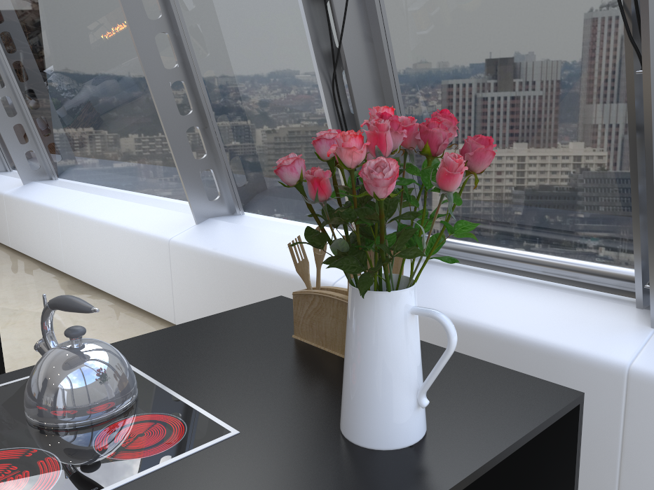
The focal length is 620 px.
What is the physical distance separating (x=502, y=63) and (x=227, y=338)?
4.96ft

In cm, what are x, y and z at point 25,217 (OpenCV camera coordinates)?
(-295, -27, 611)

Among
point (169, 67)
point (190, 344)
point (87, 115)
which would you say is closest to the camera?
point (190, 344)

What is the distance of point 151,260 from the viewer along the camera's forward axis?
13.9ft

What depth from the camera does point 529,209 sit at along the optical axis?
8.45ft

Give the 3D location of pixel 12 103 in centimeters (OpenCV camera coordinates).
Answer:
(-339, -153, 671)

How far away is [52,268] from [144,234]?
2.17 m

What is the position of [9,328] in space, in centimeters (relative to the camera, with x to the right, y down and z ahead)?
(-219, 58, 431)

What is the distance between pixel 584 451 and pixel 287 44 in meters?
2.31

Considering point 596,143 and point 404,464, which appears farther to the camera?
point 596,143

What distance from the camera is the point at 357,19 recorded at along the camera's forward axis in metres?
2.66

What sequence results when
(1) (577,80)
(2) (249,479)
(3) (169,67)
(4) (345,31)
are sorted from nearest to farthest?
(2) (249,479), (1) (577,80), (4) (345,31), (3) (169,67)

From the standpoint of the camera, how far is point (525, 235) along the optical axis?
265 cm

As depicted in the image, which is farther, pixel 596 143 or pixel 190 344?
pixel 596 143

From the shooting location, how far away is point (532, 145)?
2.43 m

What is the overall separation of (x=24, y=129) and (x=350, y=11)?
16.9ft

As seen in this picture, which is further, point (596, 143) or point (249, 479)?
point (596, 143)

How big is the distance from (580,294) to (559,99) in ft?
2.41

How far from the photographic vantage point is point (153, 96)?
3.79 metres

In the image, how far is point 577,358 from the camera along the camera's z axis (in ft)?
6.75

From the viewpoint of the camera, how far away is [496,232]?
2755 mm

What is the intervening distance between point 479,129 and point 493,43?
37cm

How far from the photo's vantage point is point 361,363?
109cm
